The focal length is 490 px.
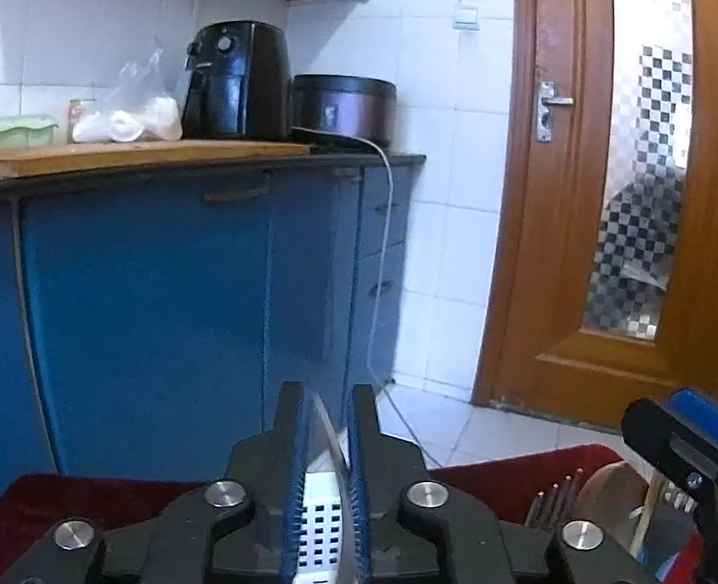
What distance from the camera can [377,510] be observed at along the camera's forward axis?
0.253 feet

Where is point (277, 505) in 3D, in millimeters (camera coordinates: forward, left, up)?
(76, 13, -36)

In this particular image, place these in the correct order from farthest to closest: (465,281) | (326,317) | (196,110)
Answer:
(465,281)
(326,317)
(196,110)

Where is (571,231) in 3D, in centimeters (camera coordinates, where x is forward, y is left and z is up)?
(135.6, -62.6, 17.0)

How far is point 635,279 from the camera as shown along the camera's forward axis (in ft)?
4.34

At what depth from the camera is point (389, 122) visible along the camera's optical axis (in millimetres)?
1342

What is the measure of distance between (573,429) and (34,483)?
1528mm

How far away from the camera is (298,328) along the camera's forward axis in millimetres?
1026

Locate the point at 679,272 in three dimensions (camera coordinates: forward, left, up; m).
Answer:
(1.247, -0.953, 0.045)

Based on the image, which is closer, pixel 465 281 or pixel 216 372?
pixel 216 372

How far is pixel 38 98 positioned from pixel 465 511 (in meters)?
1.10

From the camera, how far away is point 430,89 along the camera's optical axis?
4.656 feet

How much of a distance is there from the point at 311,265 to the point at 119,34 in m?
0.73

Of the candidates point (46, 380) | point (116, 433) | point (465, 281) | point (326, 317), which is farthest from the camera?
point (465, 281)

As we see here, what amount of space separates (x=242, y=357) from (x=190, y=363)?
0.14 metres

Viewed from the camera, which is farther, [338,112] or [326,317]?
[338,112]

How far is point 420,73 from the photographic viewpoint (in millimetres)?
1415

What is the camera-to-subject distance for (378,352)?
4.968ft

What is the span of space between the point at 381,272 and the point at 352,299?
182mm

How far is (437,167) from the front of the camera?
1.48m

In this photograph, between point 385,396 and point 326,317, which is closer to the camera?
point 326,317

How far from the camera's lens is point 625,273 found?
4.367ft

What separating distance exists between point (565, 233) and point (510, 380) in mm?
503
